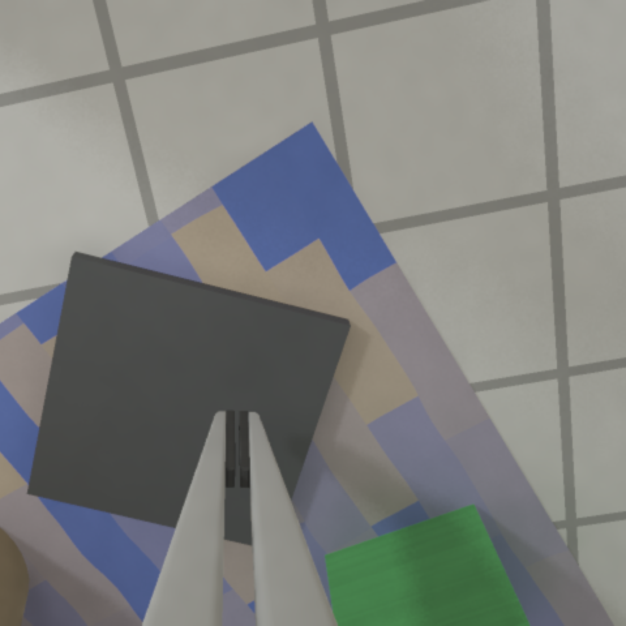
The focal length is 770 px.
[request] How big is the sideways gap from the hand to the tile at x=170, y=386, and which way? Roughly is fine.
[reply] Left: 16mm
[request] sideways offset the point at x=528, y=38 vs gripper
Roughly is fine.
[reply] Right: 59mm
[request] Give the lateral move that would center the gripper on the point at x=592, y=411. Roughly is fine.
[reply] Right: 86mm
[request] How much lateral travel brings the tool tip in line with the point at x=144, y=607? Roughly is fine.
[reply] Left: 25mm
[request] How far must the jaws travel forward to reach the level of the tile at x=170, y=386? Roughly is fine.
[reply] 12mm
